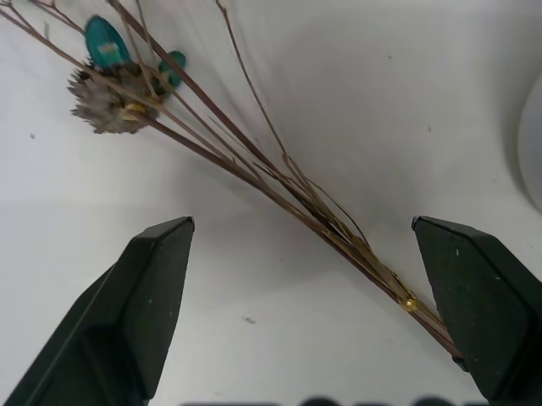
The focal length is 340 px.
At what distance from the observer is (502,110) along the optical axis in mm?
120

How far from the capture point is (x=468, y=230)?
83 mm

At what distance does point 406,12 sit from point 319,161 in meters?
0.061

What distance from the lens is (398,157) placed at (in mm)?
121

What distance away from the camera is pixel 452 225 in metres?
0.091

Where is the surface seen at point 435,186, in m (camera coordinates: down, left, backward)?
(-0.007, -0.059, -0.122)

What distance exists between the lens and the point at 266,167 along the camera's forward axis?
0.122 m

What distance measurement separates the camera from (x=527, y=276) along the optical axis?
67 mm

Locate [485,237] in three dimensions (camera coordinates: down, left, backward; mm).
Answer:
(8, -50, -78)

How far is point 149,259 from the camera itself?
7.2cm

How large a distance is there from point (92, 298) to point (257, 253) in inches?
2.63

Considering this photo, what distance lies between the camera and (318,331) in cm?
12.7

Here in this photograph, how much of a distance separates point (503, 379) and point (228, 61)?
12.0 centimetres

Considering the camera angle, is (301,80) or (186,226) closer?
(186,226)

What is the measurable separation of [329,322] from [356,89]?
87mm

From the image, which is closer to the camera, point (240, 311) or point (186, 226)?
point (186, 226)

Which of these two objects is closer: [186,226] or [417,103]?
[186,226]

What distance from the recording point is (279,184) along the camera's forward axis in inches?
4.82

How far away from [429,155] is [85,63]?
0.129m

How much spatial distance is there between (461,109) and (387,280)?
68mm

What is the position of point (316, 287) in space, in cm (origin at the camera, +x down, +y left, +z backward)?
(3.1, -1.6, -12.5)
